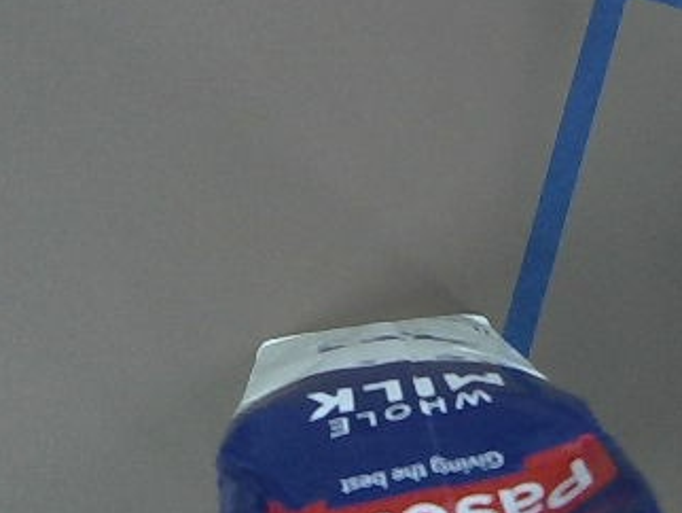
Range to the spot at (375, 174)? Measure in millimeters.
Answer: About 314 millimeters.
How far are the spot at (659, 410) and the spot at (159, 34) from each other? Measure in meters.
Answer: About 0.200 meters.
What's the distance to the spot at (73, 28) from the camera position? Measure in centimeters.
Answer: About 31.1 centimeters.
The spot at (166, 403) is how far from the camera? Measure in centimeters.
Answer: About 31.6 centimeters.
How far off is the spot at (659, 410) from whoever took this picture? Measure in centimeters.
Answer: About 31.9 centimeters.
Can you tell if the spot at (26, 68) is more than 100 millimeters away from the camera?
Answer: Yes.
